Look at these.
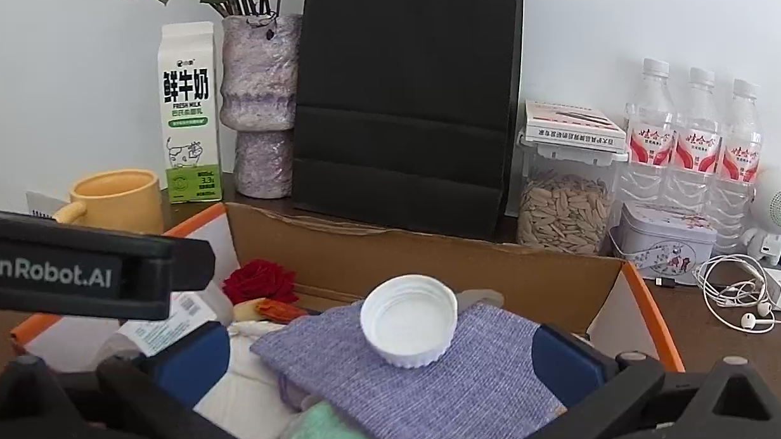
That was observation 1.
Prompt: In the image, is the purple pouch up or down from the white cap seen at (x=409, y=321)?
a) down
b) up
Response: a)

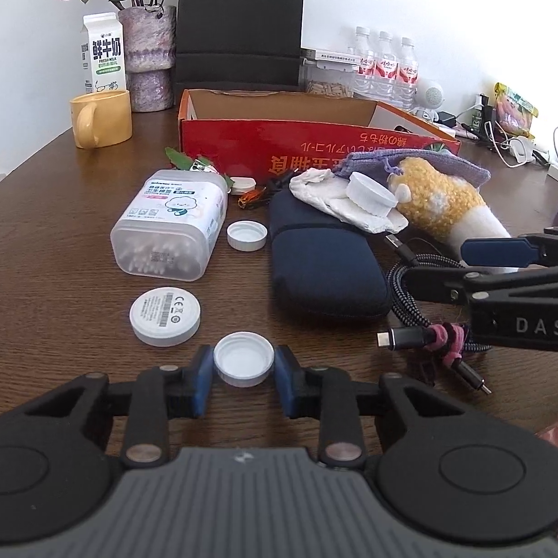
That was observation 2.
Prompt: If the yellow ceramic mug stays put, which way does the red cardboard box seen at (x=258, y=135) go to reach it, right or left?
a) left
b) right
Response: a)

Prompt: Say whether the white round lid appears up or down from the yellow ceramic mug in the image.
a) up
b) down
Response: b)

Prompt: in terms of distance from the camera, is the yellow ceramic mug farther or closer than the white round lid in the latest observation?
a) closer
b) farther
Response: b)

